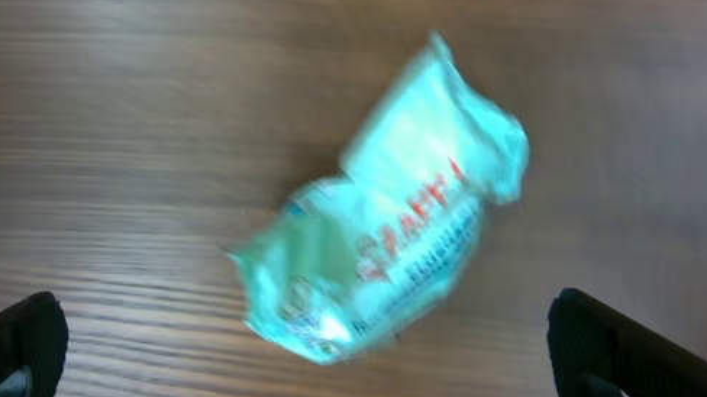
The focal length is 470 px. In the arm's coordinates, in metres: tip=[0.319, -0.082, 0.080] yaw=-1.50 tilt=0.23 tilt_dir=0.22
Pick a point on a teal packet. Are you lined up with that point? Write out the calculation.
Teal packet: pixel (355, 261)
Where the gripper would land: (313, 215)
Offset right in the picture ≈ 0.014 m
Offset up in the picture ≈ -0.011 m
Picture right, in the arm's axes = (cos(yaw), sin(yaw)) = (cos(-1.50), sin(-1.50)) = (0.071, -0.997)
Picture up, in the arm's axes = (-sin(yaw), cos(yaw)) = (0.997, 0.071)
Move = offset right × picture right + offset up × picture up = 0.014 × (0.071, -0.997) + (-0.011) × (0.997, 0.071) = (-0.010, -0.015) m
Target = tip + move = (0.319, -0.082) + (-0.010, -0.015) = (0.309, -0.097) m
Length of the move = √((-0.010)² + (-0.015)²) = 0.018 m
Lined up (within 0.02 m)? 0.018 < 0.02, so yes
